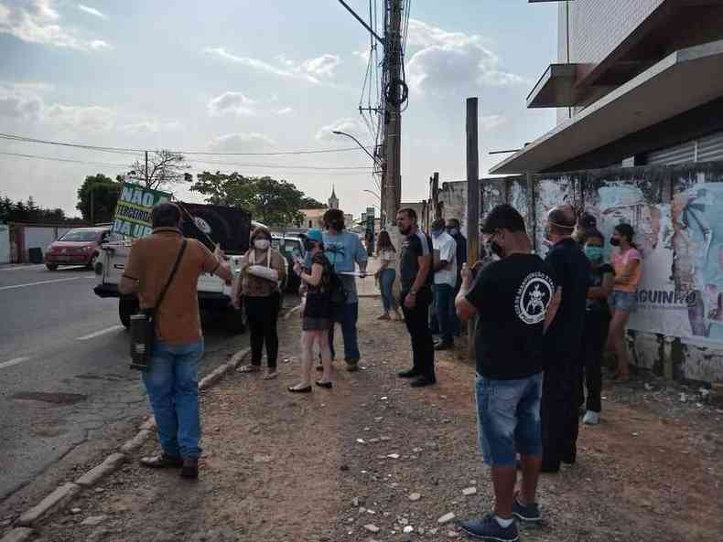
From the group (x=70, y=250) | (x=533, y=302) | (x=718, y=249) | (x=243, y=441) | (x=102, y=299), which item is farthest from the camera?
(x=70, y=250)

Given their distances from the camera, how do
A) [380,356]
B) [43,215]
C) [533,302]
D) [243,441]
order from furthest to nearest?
1. [43,215]
2. [380,356]
3. [243,441]
4. [533,302]

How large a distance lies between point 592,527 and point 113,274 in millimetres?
7768

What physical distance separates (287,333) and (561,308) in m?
6.42

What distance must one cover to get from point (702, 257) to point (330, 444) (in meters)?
4.01

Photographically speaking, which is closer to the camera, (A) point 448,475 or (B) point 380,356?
(A) point 448,475

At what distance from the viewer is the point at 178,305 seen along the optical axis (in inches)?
152

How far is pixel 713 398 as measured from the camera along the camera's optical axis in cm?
537

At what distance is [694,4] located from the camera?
8.61m

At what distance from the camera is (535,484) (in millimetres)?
3256

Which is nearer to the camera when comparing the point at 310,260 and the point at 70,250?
the point at 310,260

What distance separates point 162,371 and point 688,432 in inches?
161

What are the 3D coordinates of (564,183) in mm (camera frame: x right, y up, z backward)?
(2449, 1061, -7180)

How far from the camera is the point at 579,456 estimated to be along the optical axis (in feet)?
13.9

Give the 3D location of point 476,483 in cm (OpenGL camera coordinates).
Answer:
(74, -137, -383)

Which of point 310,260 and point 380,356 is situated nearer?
point 310,260

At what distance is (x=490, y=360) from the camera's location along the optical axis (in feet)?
9.78

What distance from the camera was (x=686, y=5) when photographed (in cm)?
868

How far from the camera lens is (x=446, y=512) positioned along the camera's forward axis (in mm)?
3469

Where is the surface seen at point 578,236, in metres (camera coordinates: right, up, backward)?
(2.17, 0.35, -5.94)

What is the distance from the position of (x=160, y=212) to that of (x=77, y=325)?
22.4ft

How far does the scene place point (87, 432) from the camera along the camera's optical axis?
15.8 ft

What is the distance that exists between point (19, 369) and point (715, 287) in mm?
7388
